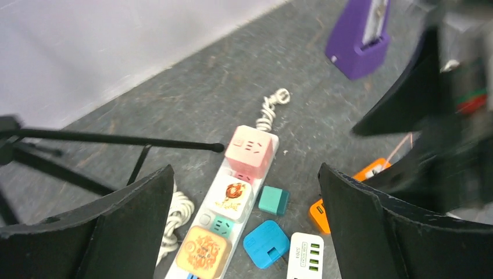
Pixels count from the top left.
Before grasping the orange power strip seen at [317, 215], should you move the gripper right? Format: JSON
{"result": true}
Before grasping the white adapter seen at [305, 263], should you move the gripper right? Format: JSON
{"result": true}
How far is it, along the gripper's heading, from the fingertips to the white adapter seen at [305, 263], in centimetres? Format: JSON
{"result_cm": 1.4}
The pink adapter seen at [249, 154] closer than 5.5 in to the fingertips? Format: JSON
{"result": false}
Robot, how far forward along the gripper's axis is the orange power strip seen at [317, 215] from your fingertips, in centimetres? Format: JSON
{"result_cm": 7.8}
